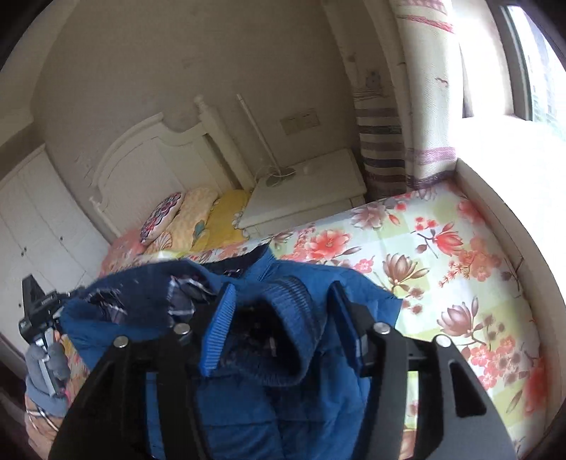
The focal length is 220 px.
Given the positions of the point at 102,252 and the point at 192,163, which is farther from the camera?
the point at 102,252

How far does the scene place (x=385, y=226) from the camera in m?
0.350

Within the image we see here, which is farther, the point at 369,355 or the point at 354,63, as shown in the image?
the point at 354,63

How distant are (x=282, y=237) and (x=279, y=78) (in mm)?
755

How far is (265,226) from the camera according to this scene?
0.859 meters

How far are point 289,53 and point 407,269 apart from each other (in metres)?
0.923

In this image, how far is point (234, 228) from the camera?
0.895m

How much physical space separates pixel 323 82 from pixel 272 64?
0.238 metres

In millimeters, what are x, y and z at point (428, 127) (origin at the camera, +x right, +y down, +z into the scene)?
(224, -162, 252)

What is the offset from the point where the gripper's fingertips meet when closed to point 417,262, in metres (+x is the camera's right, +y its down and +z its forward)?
(0.196, 0.006, 0.145)

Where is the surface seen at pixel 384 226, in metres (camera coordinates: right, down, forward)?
(0.175, -0.011, 0.350)

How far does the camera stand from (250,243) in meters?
0.487

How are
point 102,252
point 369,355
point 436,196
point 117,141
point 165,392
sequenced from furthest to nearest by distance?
point 102,252
point 117,141
point 436,196
point 369,355
point 165,392

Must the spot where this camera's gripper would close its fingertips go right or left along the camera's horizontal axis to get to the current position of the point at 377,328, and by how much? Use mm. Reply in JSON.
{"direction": "right", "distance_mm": 36}

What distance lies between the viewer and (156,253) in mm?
608

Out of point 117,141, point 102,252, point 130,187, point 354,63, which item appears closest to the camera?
point 354,63

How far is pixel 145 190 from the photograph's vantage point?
123.7cm

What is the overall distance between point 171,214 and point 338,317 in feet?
3.594

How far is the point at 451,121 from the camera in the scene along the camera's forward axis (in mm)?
233

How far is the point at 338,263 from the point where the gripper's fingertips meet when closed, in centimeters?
23.0

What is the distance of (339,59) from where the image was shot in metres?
0.679

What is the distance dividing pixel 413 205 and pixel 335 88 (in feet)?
2.364

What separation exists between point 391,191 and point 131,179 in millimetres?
1507

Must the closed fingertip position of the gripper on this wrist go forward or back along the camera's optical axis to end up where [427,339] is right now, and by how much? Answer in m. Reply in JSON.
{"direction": "forward", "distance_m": 0.066}

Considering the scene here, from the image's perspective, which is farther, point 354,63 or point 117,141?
point 117,141

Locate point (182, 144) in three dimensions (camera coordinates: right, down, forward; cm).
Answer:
(-53.5, -47.2, 100.2)

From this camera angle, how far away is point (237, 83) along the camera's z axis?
31.65 inches
